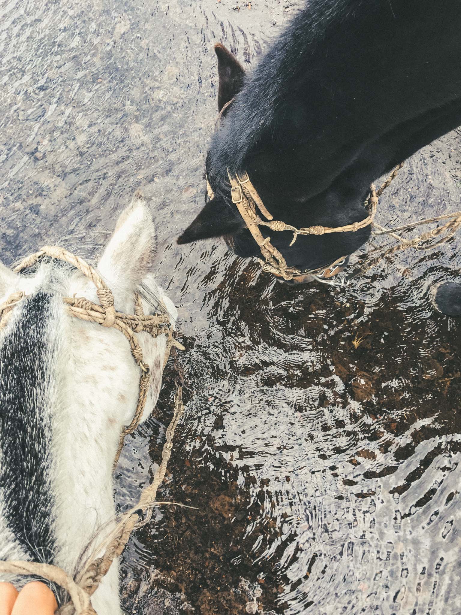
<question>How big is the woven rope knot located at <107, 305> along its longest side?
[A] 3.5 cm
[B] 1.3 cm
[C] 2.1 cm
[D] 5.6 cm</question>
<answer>D</answer>
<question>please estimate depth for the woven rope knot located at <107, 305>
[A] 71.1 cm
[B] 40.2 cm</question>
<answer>A</answer>
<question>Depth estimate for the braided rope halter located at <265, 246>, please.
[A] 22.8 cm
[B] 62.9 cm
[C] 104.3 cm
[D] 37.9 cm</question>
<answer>C</answer>
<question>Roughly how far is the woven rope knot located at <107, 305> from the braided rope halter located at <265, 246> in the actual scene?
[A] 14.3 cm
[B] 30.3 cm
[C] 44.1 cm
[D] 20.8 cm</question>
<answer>C</answer>
